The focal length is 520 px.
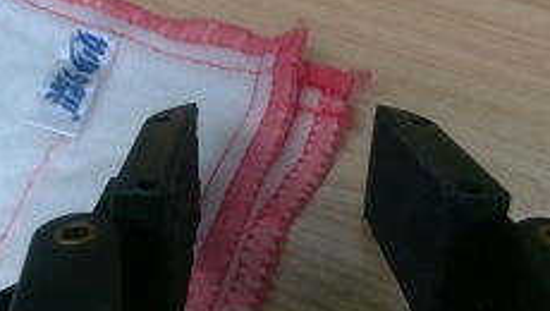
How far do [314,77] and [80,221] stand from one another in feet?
0.249

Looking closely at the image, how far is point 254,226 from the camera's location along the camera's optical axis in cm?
11.5

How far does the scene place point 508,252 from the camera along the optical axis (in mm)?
71

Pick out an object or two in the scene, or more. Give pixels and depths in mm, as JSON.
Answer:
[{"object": "layered pink hem", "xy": [290, 163], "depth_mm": 122}, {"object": "small blue-printed label", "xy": [80, 80], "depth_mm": 120}]

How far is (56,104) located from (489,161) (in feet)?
0.328

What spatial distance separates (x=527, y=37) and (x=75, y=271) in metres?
0.124

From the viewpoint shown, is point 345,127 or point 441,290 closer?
point 441,290

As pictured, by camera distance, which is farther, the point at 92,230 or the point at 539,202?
the point at 539,202

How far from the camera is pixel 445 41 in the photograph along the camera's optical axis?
13.5 centimetres

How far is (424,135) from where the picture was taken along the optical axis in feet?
0.279

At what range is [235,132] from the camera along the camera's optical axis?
0.405 ft

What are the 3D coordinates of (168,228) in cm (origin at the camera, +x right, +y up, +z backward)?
(-1.5, -1.0, -7.1)

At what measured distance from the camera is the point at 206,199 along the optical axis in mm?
117

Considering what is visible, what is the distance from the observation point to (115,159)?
0.352 feet

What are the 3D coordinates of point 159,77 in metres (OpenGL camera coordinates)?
(-0.029, 0.019, -0.125)

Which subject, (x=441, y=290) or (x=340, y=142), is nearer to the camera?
(x=441, y=290)

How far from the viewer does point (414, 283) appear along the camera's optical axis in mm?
82
